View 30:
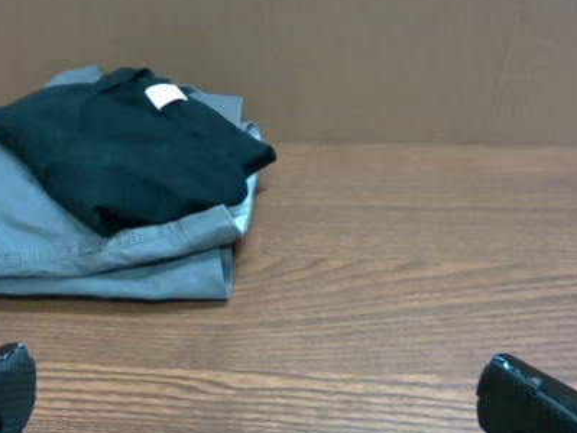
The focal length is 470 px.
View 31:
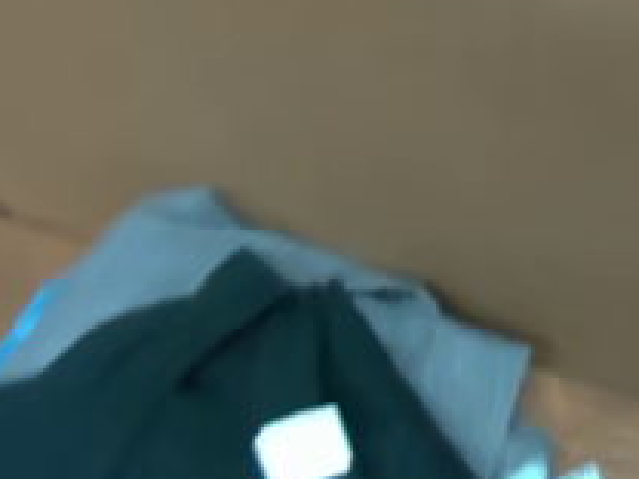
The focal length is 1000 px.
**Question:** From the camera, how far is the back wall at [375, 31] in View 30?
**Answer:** 21.2 inches

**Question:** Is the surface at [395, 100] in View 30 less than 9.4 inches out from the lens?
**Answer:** No

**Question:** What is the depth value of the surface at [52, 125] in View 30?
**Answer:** 15.0 inches

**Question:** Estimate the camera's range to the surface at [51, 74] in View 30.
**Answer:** 22.3 inches

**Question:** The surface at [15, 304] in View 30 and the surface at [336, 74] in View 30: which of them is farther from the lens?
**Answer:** The surface at [336, 74] in View 30

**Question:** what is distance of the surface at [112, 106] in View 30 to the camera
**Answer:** 17.0 inches

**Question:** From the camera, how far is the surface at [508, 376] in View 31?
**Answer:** 18.9 inches

